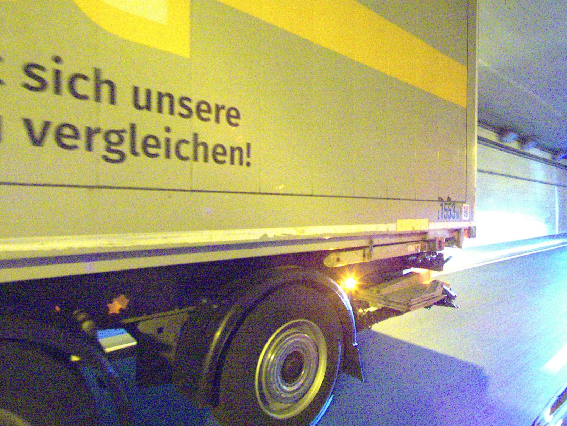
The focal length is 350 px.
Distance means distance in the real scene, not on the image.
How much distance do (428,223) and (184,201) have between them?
7.51 ft

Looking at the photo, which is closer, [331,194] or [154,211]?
[154,211]

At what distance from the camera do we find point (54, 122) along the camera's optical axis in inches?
51.9

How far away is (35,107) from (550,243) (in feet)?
59.6

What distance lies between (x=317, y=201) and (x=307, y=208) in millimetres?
143

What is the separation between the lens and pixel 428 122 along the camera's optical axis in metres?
3.10

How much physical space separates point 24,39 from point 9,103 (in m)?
0.25

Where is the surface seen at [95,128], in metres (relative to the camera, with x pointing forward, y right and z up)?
(1.45, -0.76, 0.33)

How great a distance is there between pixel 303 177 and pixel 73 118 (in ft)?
4.03

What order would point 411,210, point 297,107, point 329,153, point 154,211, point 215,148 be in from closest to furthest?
1. point 154,211
2. point 215,148
3. point 297,107
4. point 329,153
5. point 411,210

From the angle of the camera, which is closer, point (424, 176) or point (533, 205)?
point (424, 176)

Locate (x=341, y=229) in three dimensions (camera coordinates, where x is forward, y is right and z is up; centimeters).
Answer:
(244, 40, -11)

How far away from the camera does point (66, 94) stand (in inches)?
53.6

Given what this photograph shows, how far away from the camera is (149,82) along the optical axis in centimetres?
150

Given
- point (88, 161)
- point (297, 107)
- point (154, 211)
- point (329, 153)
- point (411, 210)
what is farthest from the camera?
point (411, 210)

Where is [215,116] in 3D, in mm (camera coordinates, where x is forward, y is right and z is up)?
(1653, -319, 436)

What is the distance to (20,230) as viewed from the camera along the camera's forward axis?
1.30 m

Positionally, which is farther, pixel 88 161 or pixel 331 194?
pixel 331 194

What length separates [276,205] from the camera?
6.29ft

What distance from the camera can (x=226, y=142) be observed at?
1.75 m

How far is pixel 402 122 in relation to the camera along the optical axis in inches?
112

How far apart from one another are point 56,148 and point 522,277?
8913 millimetres

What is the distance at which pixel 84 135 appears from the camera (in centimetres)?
146
